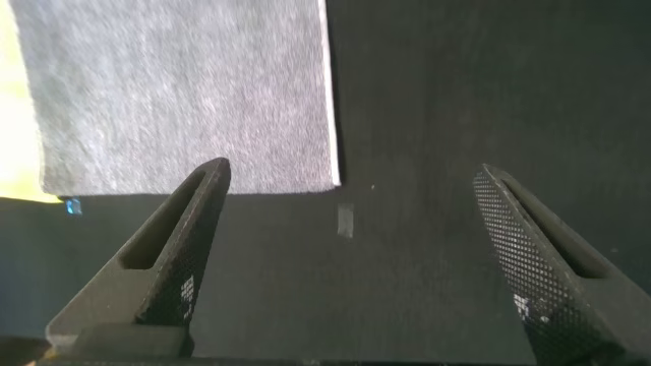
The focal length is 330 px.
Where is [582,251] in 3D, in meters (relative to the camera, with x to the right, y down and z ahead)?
(0.066, 0.017, 0.083)

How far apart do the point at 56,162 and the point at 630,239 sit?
53.7cm

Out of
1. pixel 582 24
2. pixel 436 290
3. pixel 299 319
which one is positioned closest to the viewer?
pixel 582 24

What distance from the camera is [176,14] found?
0.292 meters

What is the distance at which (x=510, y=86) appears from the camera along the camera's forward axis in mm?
248

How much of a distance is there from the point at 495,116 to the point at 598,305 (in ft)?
0.702

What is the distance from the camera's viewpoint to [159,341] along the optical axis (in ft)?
0.202

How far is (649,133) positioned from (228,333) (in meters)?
0.403

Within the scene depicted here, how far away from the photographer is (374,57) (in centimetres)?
26.7

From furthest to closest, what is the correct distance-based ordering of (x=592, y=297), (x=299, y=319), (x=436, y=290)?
(x=299, y=319)
(x=436, y=290)
(x=592, y=297)

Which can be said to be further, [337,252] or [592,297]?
[337,252]

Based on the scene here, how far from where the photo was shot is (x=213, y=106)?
0.986 feet

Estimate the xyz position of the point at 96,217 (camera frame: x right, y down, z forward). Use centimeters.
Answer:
(-26.0, 3.5, 37.4)

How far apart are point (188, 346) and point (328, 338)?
0.285 metres

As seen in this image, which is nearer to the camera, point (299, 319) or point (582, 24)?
point (582, 24)

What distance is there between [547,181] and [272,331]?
0.285 m

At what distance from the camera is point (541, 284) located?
0.085 metres

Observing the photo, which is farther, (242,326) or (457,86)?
(242,326)

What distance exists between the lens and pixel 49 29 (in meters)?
0.325

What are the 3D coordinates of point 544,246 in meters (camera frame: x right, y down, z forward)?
(0.057, 0.015, 0.085)

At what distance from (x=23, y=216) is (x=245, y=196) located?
1.013 feet

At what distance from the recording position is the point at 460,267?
28.0 centimetres

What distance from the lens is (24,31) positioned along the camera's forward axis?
331 millimetres
